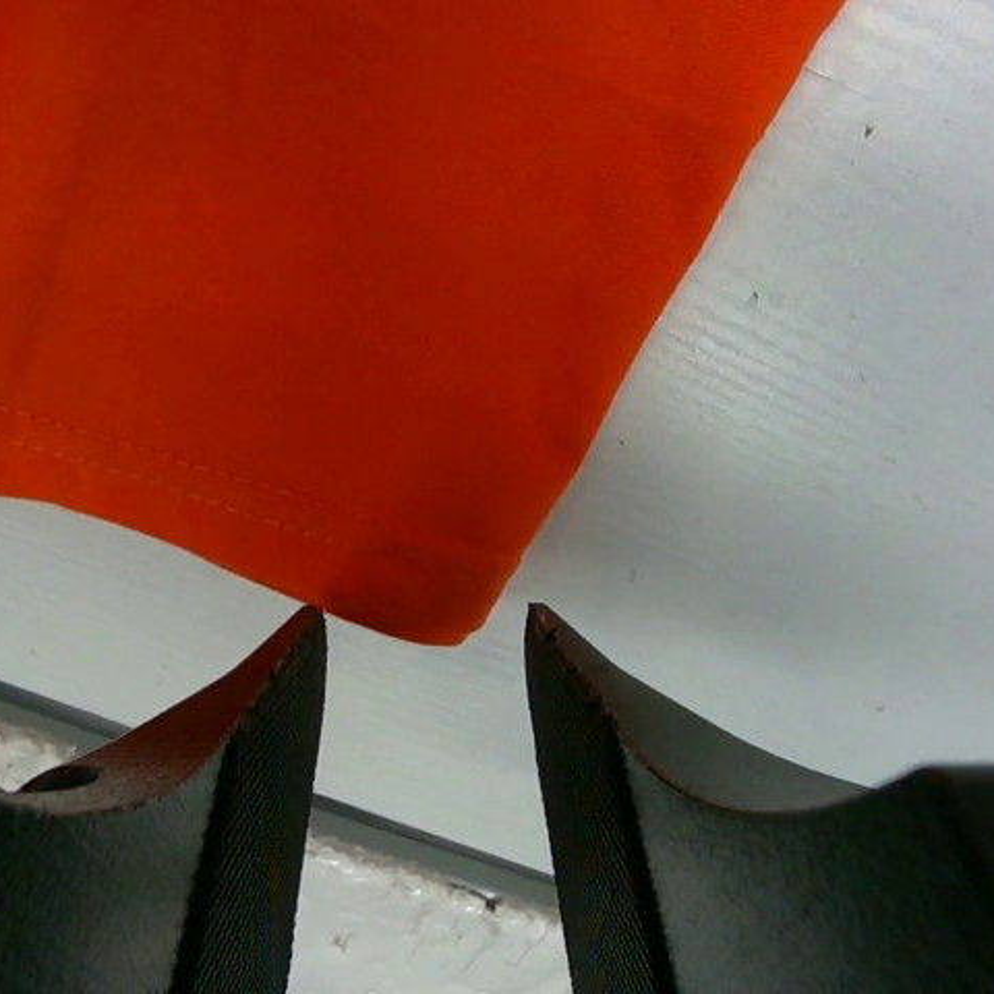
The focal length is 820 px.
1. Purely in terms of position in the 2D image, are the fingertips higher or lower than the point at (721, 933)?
higher
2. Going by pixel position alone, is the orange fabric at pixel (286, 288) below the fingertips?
no
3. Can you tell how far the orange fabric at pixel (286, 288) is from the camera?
145mm
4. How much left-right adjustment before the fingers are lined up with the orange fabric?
left 25mm
